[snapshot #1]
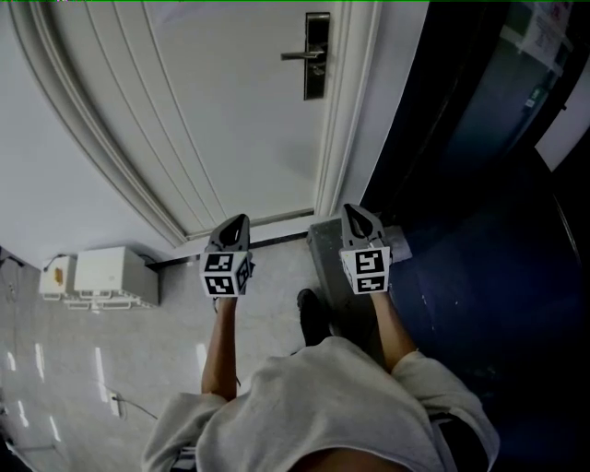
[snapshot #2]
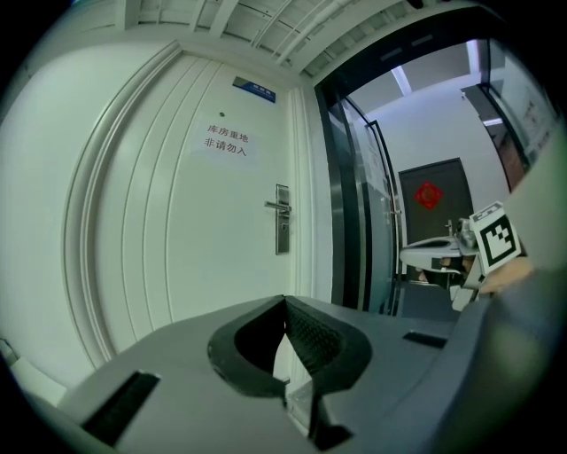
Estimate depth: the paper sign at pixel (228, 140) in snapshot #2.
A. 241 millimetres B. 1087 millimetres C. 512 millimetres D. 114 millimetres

C. 512 millimetres

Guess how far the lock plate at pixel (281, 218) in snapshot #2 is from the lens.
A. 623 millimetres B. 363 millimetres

A. 623 millimetres

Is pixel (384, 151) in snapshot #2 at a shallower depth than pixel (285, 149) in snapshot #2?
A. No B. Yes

A. No

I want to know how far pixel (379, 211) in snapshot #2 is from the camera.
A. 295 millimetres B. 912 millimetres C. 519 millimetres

B. 912 millimetres

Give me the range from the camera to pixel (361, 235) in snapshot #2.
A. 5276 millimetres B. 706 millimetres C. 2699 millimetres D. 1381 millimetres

B. 706 millimetres

